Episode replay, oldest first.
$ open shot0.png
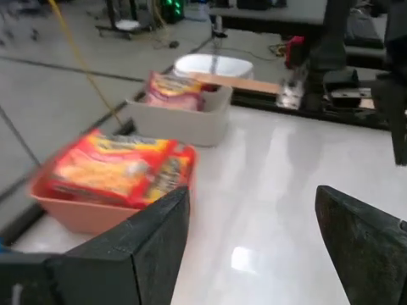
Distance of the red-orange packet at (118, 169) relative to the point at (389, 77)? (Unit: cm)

31.9

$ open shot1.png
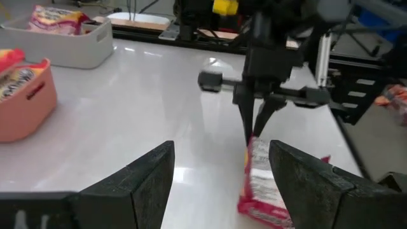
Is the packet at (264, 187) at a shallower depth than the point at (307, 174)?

no

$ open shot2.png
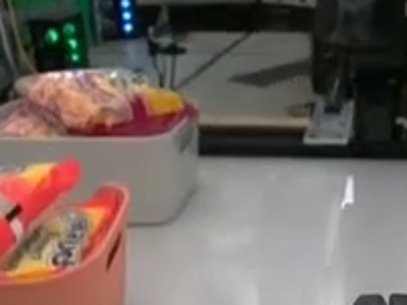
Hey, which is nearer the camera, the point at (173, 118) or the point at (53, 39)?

point at (173, 118)

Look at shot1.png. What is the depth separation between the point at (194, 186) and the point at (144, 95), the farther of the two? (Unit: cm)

14.5

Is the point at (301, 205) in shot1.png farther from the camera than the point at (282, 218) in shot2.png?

no

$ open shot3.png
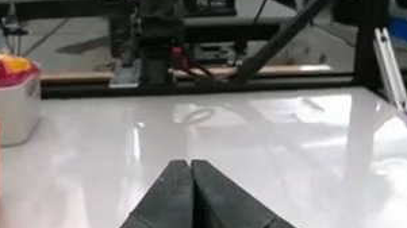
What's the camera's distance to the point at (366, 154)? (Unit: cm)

54.6

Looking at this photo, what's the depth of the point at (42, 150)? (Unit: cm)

54.7

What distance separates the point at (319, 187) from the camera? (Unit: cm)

46.9

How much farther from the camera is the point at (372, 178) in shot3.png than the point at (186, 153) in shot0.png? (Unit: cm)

6.7

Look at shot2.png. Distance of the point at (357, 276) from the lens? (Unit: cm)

47.3

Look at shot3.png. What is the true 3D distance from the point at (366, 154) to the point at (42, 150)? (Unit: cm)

40.0

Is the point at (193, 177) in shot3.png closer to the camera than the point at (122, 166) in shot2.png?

yes

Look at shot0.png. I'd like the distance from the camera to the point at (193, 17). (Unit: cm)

517.2

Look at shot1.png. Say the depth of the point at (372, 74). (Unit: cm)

58.0

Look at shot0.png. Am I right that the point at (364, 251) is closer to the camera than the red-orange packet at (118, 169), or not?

yes

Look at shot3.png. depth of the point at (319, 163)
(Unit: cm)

52.2

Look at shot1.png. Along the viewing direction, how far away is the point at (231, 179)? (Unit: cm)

29.0

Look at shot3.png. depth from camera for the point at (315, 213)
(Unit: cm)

42.6

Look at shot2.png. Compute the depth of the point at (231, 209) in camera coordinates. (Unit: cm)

61.3

